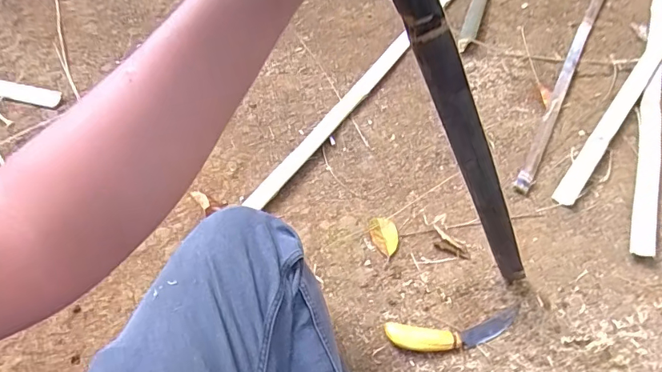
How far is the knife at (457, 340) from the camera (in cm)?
70.1
